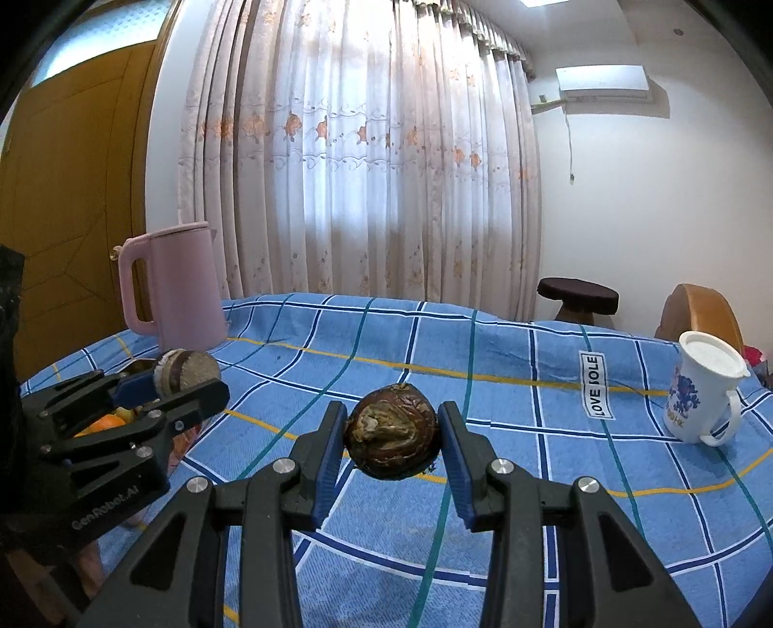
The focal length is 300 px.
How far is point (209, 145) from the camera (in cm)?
73.8
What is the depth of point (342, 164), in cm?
113.3
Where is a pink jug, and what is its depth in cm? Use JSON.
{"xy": [186, 306], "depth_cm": 39.6}
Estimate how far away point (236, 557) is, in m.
0.126
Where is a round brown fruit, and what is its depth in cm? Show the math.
Pixel: (393, 428)
Edges: (348, 452), (435, 415)
Size in the image = √((435 − 348)² + (452 − 415)²) = 95 px
Actual size ≈ 3.5 cm
Distance = focal length × actual size ÷ size in the image = 300 × 3.5 ÷ 95 = 11.1 cm
